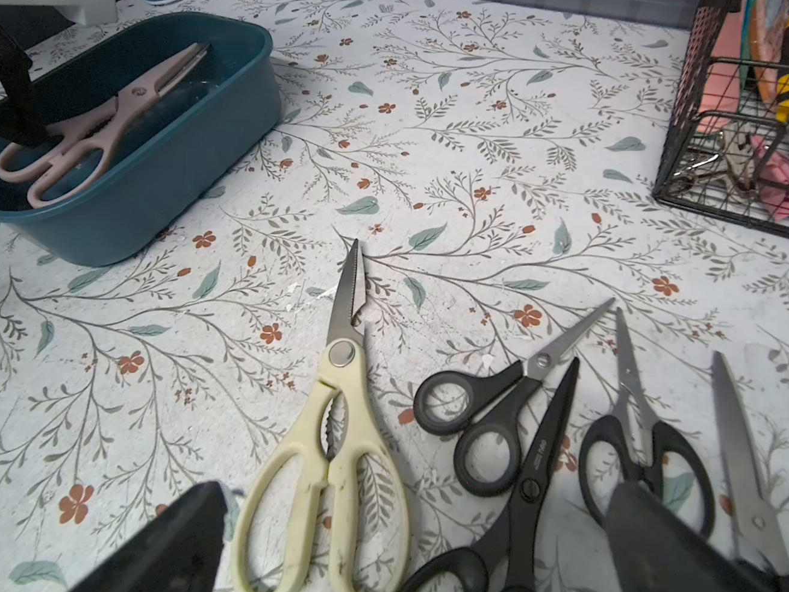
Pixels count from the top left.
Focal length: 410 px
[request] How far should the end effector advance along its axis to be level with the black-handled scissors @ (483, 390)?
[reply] 11.0 centimetres
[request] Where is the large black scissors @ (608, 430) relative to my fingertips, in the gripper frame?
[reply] right: 9.5 centimetres, down: 7.1 centimetres, forward: 9.0 centimetres
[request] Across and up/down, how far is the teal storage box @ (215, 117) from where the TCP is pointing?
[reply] left: 16.1 centimetres, up: 4.9 centimetres
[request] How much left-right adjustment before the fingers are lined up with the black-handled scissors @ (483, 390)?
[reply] right: 3.3 centimetres
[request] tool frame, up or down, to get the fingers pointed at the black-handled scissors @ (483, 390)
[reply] down
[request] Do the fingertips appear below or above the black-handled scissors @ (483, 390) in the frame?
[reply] below
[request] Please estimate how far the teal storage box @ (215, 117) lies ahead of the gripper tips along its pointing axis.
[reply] 26.7 centimetres
